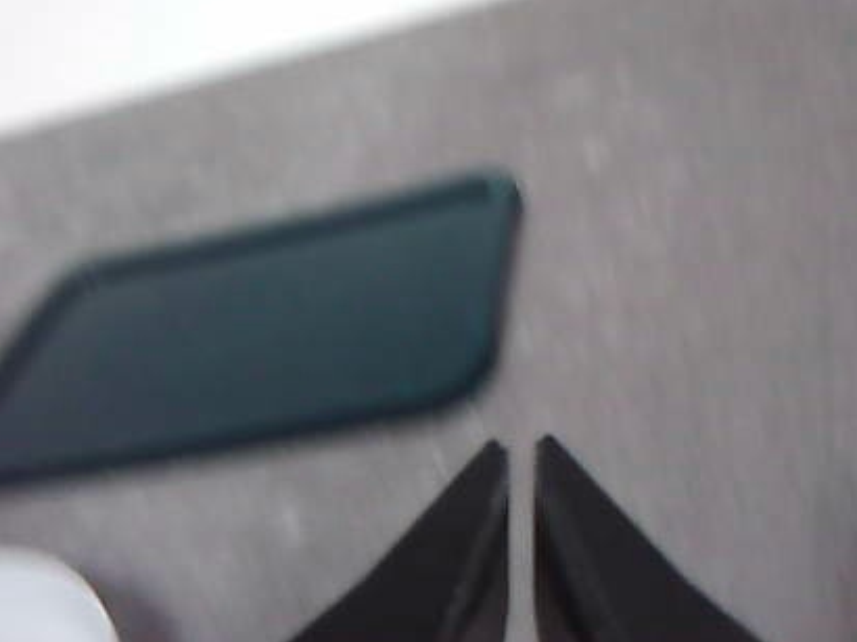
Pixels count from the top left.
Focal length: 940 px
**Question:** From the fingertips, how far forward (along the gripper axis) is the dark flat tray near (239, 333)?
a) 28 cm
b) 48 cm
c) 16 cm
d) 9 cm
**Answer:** a)

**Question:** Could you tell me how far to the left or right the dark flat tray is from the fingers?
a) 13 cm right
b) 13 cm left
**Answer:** b)

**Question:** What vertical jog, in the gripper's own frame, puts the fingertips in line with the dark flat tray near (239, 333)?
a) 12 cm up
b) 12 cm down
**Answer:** b)

